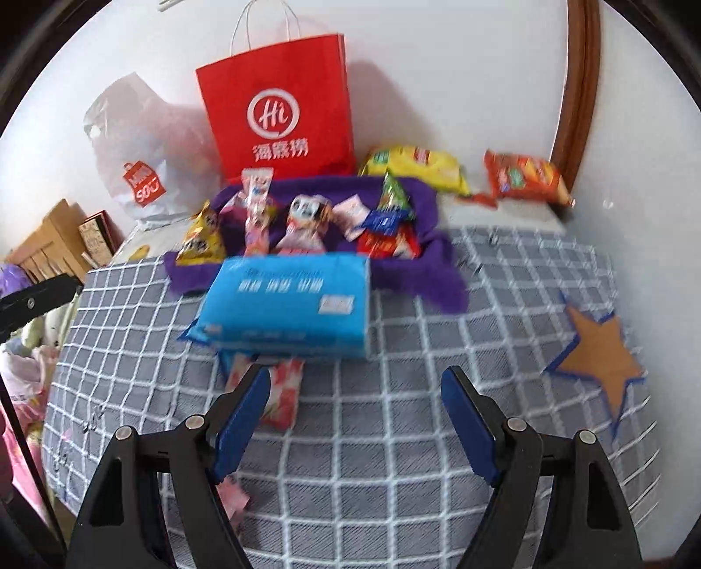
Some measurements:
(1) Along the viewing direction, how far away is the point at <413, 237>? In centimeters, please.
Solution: ~31.4 centimeters
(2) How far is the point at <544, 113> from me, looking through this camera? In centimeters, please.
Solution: ~36.7 centimeters
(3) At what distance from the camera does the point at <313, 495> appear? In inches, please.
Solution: ~6.5 inches
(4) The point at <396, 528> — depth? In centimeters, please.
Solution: ~15.0 centimeters
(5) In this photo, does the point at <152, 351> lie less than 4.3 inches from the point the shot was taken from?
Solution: No
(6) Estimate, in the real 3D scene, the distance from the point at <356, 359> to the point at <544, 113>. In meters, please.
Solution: ~0.616 meters
